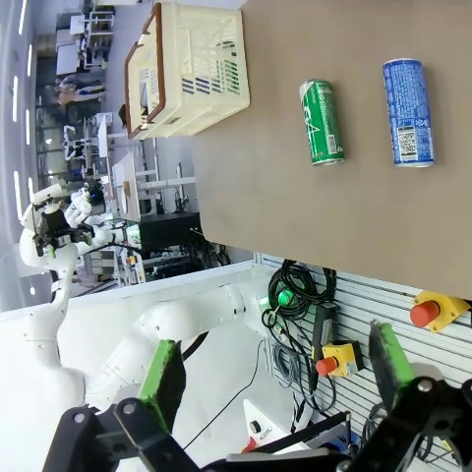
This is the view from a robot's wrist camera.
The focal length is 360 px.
A gripper closing on the green can at (323, 122) needs an opening of about 5.1 cm.
Between the green can at (323, 122) and the blue can at (407, 111), the greater distance from the camera belongs to the green can.
The camera sees the Shopping basket at a depth of 66.8 cm.
The vector from the green can at (323, 122) to the Shopping basket at (192, 68) has a length of 34.2 cm.
